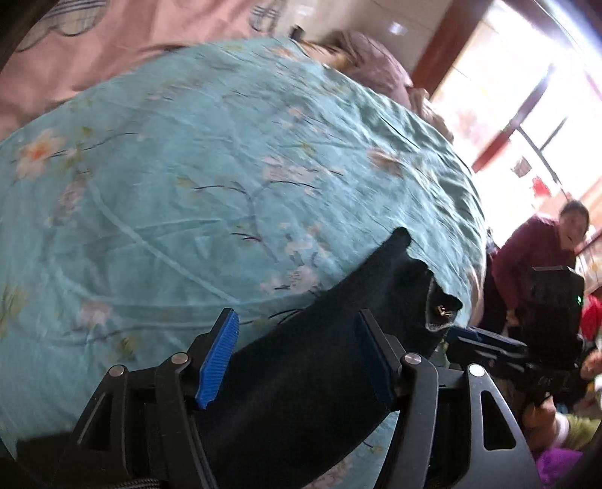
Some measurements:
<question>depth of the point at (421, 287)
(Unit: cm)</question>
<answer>17.1 cm</answer>
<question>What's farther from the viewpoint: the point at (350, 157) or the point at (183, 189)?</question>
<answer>the point at (350, 157)</answer>
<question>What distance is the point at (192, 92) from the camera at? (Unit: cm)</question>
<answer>25.4 cm</answer>
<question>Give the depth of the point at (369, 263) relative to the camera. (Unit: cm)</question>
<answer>16.5 cm</answer>
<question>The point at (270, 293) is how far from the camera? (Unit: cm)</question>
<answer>16.5 cm</answer>
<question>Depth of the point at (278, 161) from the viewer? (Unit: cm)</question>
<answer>23.1 cm</answer>
